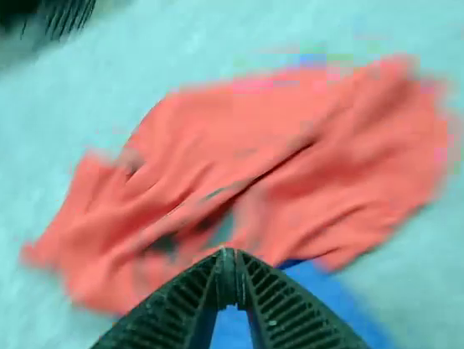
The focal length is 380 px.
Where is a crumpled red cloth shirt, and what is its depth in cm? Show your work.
Pixel: (267, 159)
Edge pixels: (50, 223), (454, 139)
Span in pixels = √((454 - 50)² + (223 - 139)²) = 413 px
Real span ≈ 32.5 cm
Depth = focal length · real span / span in pixels = 380 · 32.5 / 413 = 29.9 cm
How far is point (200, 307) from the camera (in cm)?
10.0
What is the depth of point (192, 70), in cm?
34.4
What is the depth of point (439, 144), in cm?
29.8
